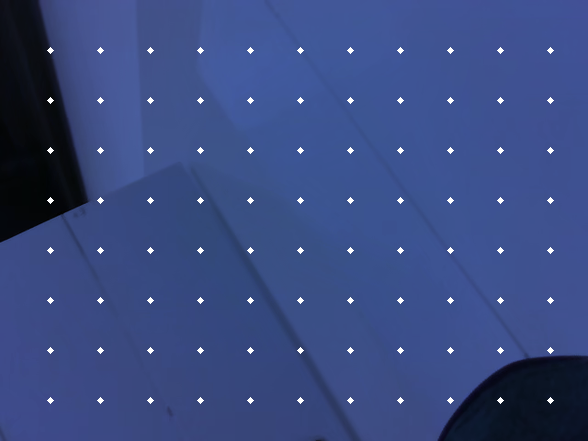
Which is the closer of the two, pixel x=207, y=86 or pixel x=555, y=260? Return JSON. {"answer": "pixel x=555, y=260"}
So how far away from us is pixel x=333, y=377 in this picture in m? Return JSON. {"answer_m": 1.42}
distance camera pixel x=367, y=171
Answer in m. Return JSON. {"answer_m": 0.85}
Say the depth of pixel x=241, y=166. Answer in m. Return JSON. {"answer_m": 1.31}
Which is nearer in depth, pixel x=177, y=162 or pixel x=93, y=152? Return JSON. {"answer": "pixel x=177, y=162"}
